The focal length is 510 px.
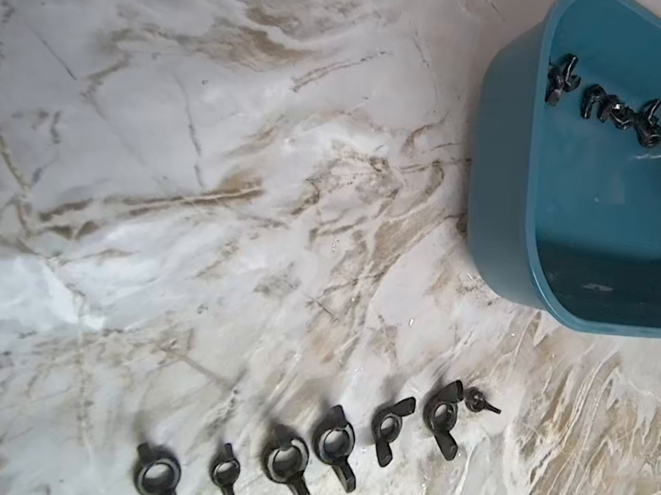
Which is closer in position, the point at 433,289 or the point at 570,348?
the point at 433,289

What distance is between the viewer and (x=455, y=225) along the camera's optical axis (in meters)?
0.282

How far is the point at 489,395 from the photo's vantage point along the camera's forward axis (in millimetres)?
293

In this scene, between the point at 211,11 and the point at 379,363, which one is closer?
the point at 211,11

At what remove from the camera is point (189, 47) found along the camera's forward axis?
0.765 ft

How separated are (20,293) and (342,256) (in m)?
0.119

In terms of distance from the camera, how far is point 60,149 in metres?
0.219

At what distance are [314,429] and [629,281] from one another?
243 mm

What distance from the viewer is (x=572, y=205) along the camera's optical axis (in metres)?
0.310

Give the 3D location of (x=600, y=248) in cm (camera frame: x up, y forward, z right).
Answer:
(-0.1, 32.2, 18.9)

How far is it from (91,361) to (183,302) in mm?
36

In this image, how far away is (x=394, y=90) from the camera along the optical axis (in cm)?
26.6

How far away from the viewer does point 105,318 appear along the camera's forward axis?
22.5cm

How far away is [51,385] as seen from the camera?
21.9 centimetres

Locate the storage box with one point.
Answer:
[509,191]

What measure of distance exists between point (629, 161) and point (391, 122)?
0.195 meters

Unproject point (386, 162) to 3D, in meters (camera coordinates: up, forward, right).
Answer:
(0.041, 0.265, 0.031)

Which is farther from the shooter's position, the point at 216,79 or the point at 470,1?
the point at 470,1
